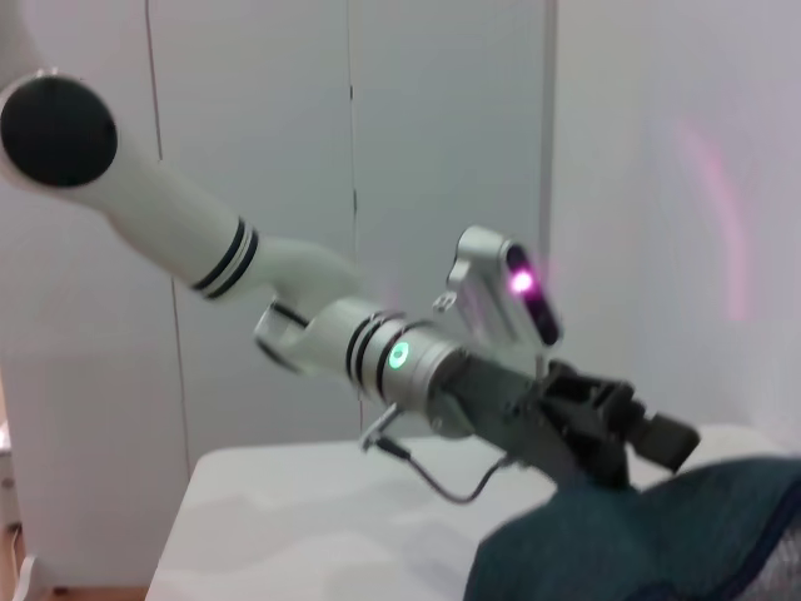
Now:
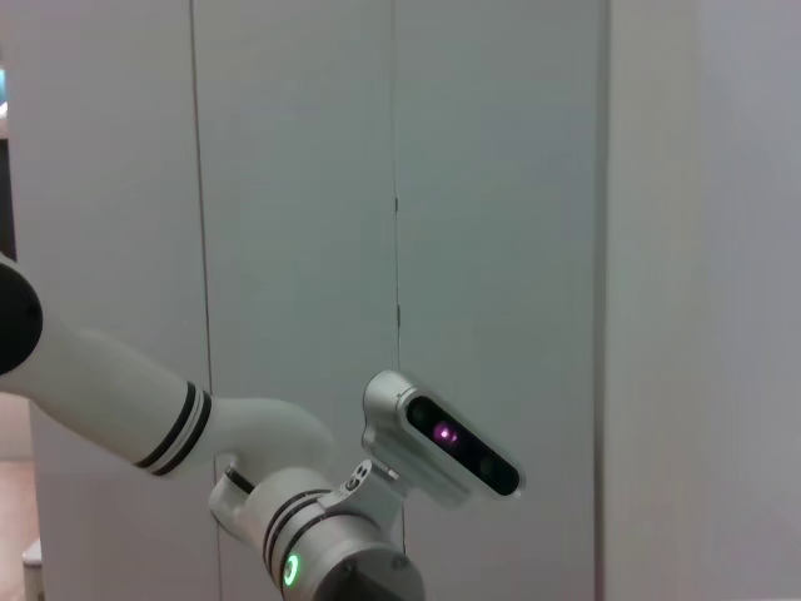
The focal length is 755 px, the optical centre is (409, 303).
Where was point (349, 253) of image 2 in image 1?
[306, 135]
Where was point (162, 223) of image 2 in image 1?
[114, 104]
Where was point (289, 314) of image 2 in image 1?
[248, 197]
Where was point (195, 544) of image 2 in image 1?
[164, 418]
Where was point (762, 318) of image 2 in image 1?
[694, 179]
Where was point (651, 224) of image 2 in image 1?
[596, 101]
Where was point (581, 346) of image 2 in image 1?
[527, 223]
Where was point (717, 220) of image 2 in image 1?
[657, 92]
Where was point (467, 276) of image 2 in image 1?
[421, 157]
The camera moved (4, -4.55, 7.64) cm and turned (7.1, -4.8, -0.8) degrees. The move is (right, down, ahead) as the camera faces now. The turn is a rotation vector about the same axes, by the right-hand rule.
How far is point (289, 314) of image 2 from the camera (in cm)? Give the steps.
Same point in image 1: (248, 197)
Lens distortion: small
Corrected for the turn = (248, 197) rotated by (-7.1, 4.8, 0.8) degrees = (315, 290)
Parallax in x = 315 − 289 = 26 px
Pixels from centre = 315 − 409 = -94 px
Depth = (focal length × move right − pixels from centre × move ahead) ÷ parallax = (755 × 4 − (-94) × 7.64) ÷ 26 = (3020 − (-718.16)) ÷ 26 = 3738.16 ÷ 26 = 143.8 cm
